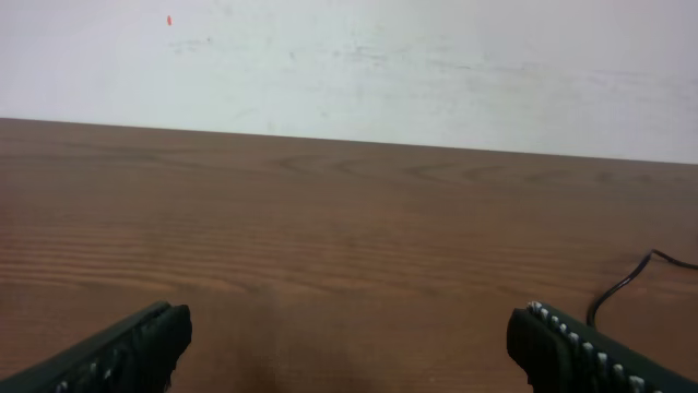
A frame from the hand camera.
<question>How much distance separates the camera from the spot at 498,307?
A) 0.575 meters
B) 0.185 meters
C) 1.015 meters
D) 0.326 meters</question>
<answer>D)</answer>
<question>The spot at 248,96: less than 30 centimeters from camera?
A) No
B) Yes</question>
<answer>A)</answer>
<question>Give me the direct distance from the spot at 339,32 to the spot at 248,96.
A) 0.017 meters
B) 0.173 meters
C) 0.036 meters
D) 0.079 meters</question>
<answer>B)</answer>
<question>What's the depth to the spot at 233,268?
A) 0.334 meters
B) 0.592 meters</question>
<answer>A)</answer>
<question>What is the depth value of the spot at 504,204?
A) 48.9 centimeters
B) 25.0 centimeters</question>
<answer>A)</answer>
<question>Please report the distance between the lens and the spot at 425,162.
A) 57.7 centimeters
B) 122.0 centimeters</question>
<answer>A)</answer>
